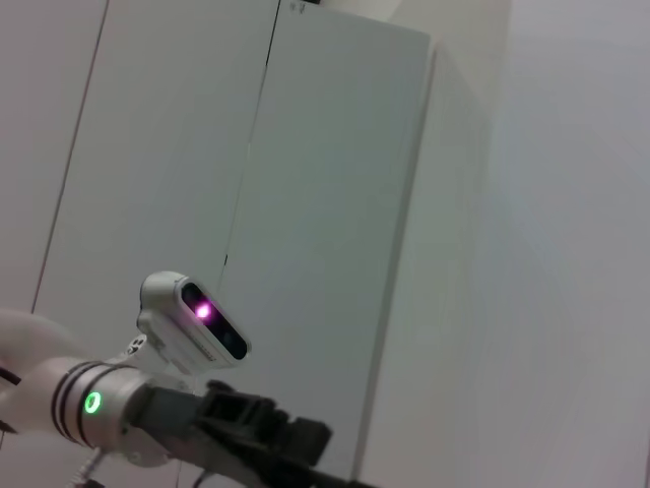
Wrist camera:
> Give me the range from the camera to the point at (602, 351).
The depth is 0.61 metres.
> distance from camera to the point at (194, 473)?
1.32 metres, roughly.
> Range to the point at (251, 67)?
It's 1.39 metres away.
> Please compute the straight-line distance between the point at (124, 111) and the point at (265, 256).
Looks like 0.45 metres.
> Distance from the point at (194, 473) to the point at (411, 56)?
My estimate is 1.03 metres.
